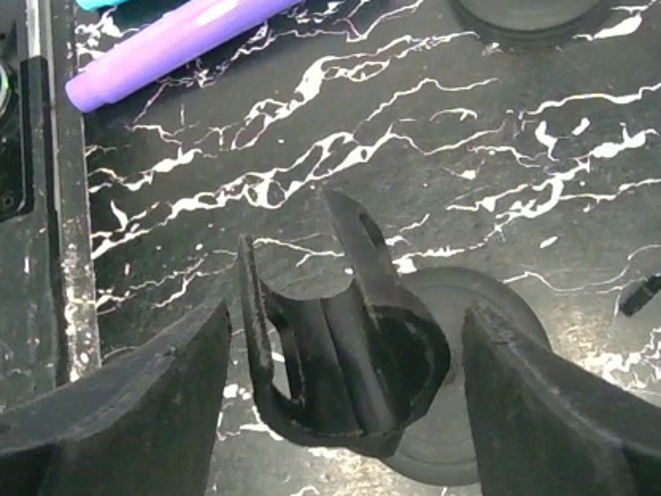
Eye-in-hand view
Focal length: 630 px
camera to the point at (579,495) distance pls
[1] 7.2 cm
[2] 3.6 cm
1
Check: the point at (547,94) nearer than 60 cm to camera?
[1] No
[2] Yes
2
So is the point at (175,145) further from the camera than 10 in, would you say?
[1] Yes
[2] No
1
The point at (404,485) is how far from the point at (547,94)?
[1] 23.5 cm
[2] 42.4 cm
1
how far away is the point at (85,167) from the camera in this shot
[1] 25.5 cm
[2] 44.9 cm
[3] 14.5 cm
2
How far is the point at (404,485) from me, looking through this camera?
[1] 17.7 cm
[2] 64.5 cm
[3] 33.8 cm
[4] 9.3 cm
3
